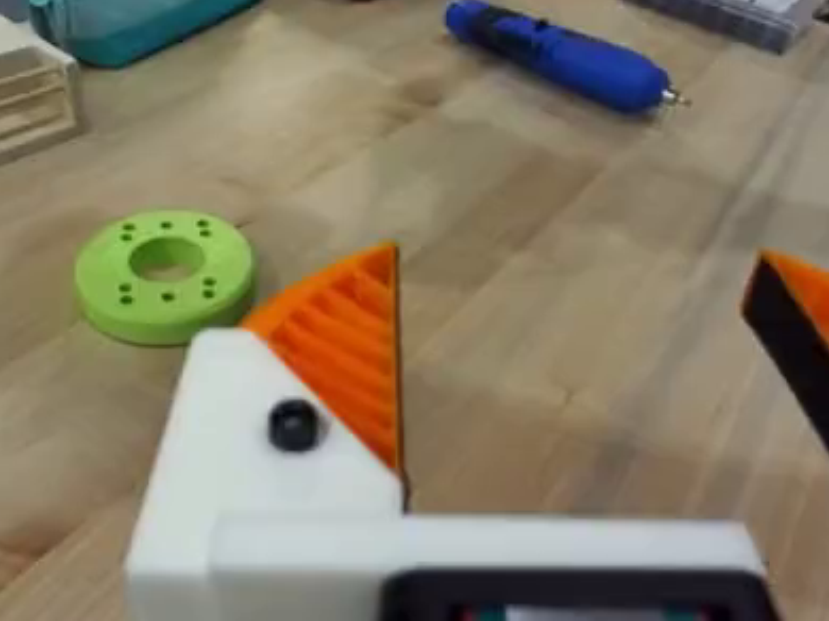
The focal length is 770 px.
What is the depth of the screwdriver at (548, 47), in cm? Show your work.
Physical size ≈ 21.5 cm
Endpoints: (447, 4), (675, 103)
Apparent size = √((675 − 447)² + (103 − 4)²) = 249 px
Depth = focal length × physical size / apparent size = 770 × 21.5 / 249 = 66.5 cm
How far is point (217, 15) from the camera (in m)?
0.67
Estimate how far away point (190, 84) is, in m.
0.59
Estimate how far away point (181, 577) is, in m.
0.11
